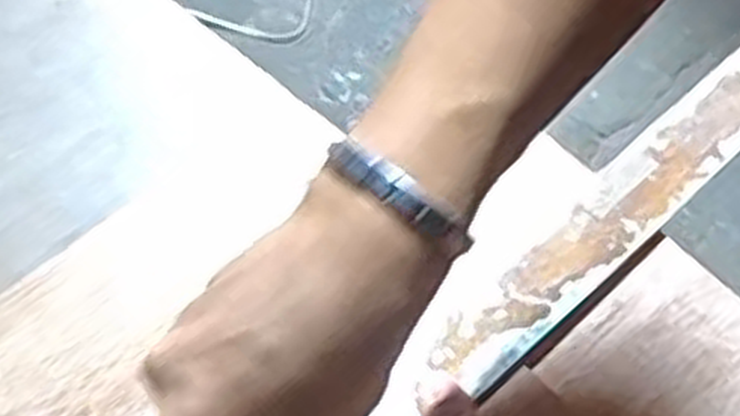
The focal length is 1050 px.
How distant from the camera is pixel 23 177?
516mm

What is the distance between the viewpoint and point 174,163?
0.510 meters

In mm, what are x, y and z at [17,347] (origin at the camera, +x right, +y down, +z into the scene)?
(-154, 61, 456)

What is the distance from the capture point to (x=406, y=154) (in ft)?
1.089

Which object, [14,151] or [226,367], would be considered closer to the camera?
[226,367]

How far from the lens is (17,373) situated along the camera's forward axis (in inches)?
17.72

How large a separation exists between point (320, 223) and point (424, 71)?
5.9 cm

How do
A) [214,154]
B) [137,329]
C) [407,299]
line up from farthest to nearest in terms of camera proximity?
[214,154]
[137,329]
[407,299]

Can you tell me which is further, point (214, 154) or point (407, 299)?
point (214, 154)

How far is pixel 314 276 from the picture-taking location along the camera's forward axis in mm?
333

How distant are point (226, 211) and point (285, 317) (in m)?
0.168

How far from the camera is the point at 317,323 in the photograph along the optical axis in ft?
1.086

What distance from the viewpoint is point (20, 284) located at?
1.547 feet

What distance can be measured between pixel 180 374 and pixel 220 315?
23 mm

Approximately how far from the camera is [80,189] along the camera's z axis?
0.513m

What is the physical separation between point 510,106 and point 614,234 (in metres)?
0.183

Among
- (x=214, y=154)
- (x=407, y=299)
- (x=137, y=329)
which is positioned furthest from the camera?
(x=214, y=154)

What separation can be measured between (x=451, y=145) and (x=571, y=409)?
17.8cm

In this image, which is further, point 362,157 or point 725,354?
point 725,354

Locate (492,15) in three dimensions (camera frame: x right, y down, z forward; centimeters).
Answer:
(3.9, -6.1, 33.4)

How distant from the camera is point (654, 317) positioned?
1.588ft

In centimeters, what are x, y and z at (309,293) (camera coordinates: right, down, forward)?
(-1.9, 2.7, 33.3)

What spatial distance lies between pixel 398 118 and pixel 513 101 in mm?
36
